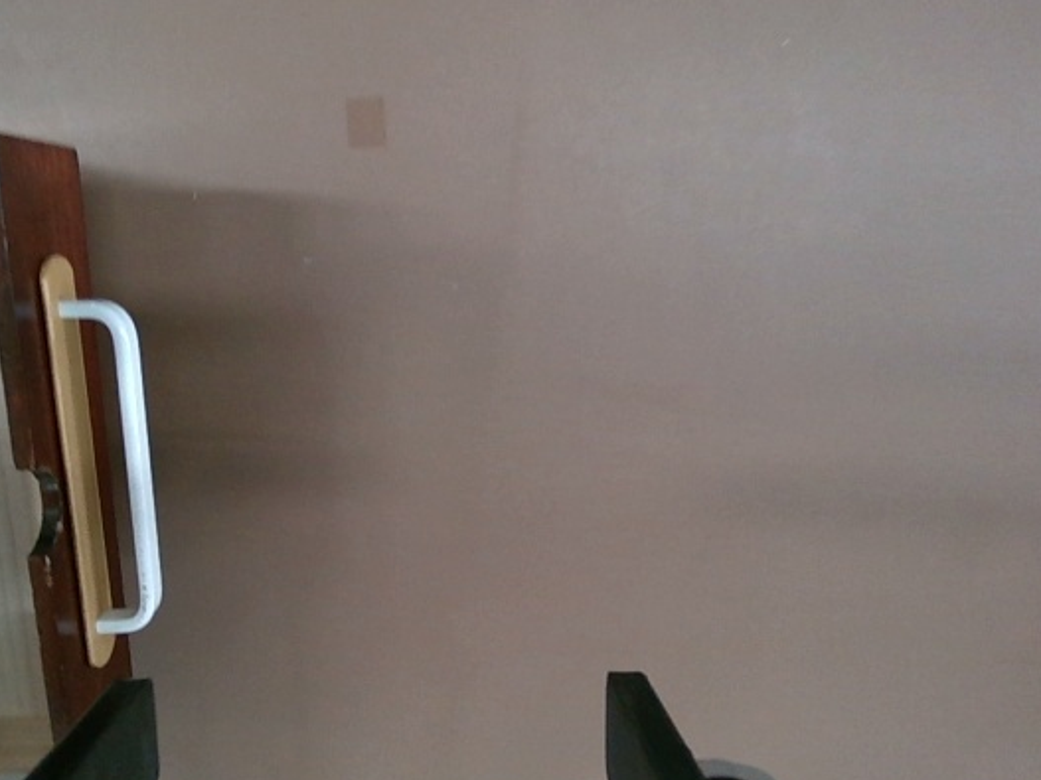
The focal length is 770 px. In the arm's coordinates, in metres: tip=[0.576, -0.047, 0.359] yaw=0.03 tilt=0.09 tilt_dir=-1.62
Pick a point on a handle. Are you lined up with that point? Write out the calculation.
Handle: at (133, 465)
Going straight down, the gripper lands at: (414, 350)
Error right in the picture: about -0.135 m
Error up in the picture: about -0.028 m
Picture right, in the arm's axes = (cos(yaw), sin(yaw)) = (cos(0.03), sin(0.03)) = (1.000, 0.030)
Picture up, in the arm's axes = (-sin(yaw), cos(yaw)) = (-0.030, 1.000)
Move = error right * picture right + error up * picture up = -0.135 * (1.000, 0.030) + (-0.028) * (-0.030, 1.000) = (-0.134, -0.032) m
Target = tip + move = (0.576, -0.047) + (-0.134, -0.032) = (0.442, -0.079) m
Length of the move = sqrt((-0.134)^2 + (-0.032)^2) = 0.138 m
Lined up (within 0.02 m)? 0.138 >= 0.02, so no
